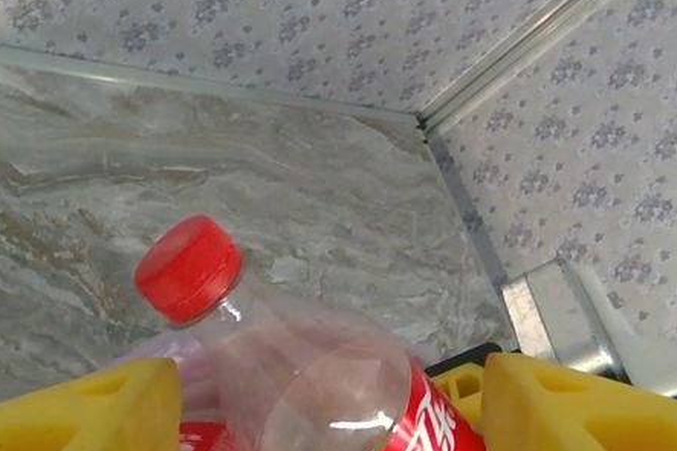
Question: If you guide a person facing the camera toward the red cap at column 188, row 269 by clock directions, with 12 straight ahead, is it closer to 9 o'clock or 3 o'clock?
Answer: 3 o'clock

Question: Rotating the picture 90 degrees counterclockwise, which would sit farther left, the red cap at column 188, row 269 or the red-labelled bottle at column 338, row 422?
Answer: the red cap

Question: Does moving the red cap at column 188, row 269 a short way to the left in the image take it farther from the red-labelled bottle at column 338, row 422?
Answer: yes

